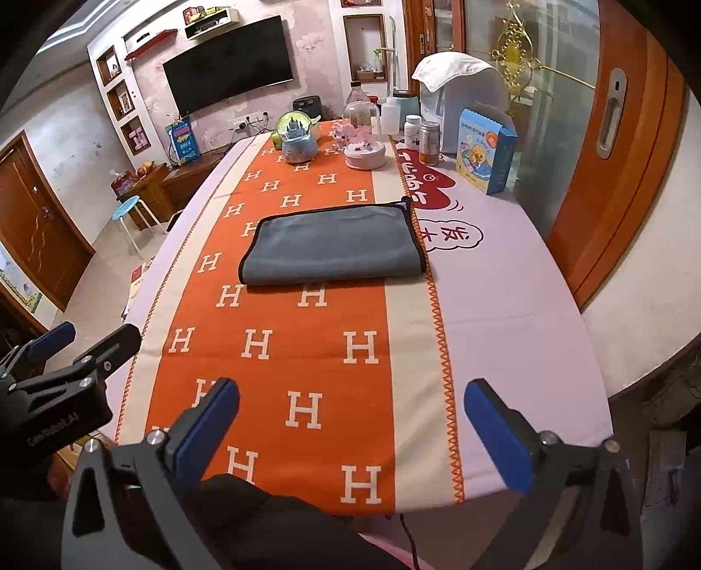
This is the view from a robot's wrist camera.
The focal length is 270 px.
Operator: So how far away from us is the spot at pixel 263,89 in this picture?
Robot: approximately 163.7 cm
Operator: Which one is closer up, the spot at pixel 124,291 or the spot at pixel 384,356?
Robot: the spot at pixel 384,356
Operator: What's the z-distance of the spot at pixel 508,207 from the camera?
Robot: approximately 49.3 cm
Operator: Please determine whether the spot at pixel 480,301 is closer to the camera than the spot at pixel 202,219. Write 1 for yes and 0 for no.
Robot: 1
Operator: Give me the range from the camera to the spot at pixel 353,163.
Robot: approximately 61.1 cm
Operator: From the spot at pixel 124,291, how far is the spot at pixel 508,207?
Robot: approximately 244.9 cm
